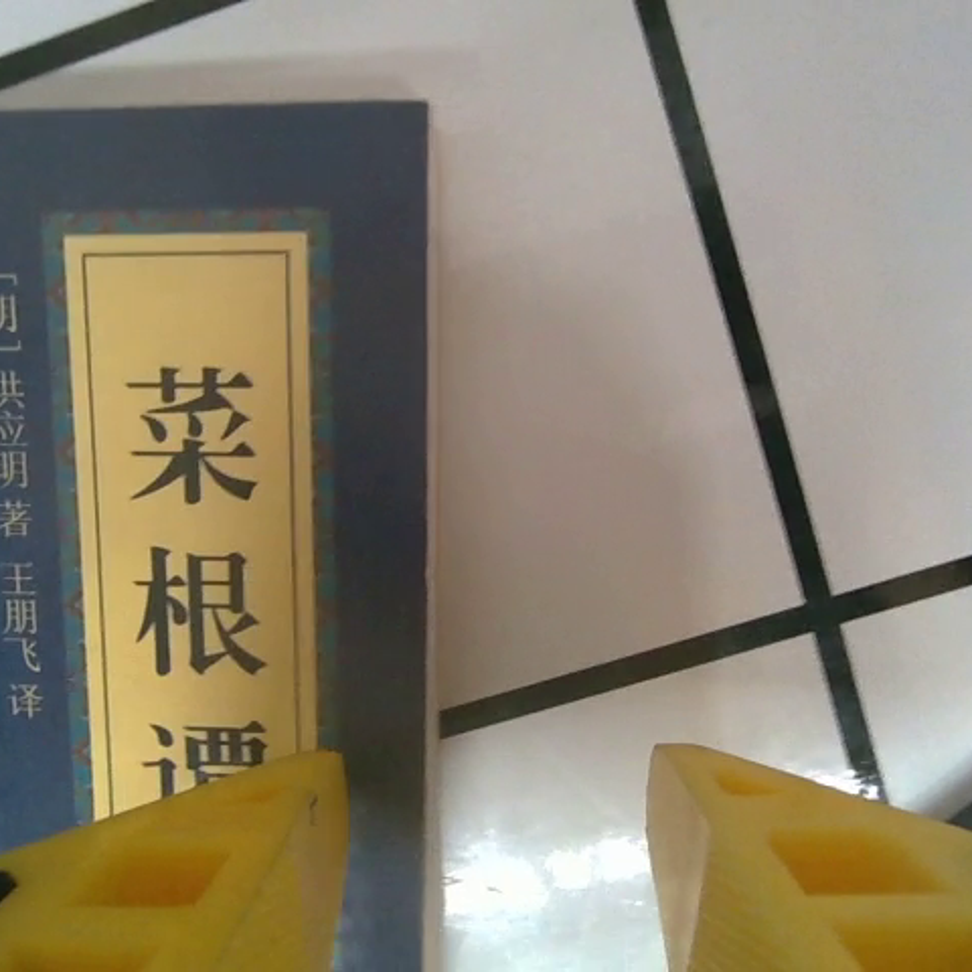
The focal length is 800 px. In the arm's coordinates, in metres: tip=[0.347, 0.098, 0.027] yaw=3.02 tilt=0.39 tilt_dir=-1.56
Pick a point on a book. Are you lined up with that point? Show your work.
Book: pixel (130, 333)
Spot straight below the gripper: (502, 737)
Error right in the picture ≈ -0.043 m
Error up in the picture ≈ 0.054 m
Picture right, in the arm's axes = (cos(yaw), sin(yaw)) = (cos(3.02), sin(3.02)) = (-0.993, 0.121)
Picture up, in the arm's axes = (-sin(yaw), cos(yaw)) = (-0.121, -0.993)
Move = error right * picture right + error up * picture up = -0.043 * (-0.993, 0.121) + 0.054 * (-0.121, -0.993) = (0.036, -0.059) m
Goal = tip + move = (0.347, 0.098) + (0.036, -0.059) = (0.383, 0.039) m
Length of the move = sqrt(0.036^2 + (-0.059)^2) = 0.069 m
Lined up (within 0.02 m)? 0.069 >= 0.02, so no
